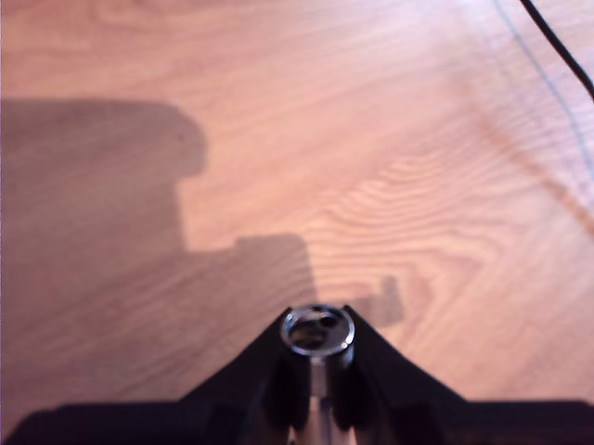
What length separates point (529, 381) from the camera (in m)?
0.201

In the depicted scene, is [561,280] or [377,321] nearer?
[377,321]

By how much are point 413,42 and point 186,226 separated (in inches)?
5.94

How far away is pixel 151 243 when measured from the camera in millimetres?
166

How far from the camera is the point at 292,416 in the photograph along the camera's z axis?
102 mm

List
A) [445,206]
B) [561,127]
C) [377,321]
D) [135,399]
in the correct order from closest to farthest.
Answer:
[135,399] < [377,321] < [445,206] < [561,127]

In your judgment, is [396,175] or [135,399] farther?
[396,175]

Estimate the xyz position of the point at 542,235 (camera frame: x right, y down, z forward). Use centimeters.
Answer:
(12.2, 0.2, 21.9)

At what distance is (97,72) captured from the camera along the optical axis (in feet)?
0.565

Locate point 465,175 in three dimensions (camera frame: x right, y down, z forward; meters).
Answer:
(0.080, -0.028, 0.213)

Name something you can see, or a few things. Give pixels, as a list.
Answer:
- black cable (559, 47)
- pointer (317, 332)

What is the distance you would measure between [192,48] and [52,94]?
2.35 inches

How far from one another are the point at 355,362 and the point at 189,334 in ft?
0.295

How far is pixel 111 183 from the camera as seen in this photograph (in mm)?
166

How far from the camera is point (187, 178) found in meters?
0.174

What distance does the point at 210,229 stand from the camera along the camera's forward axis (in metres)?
0.173

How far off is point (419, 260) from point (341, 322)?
0.345 feet

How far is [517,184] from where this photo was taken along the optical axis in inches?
8.71
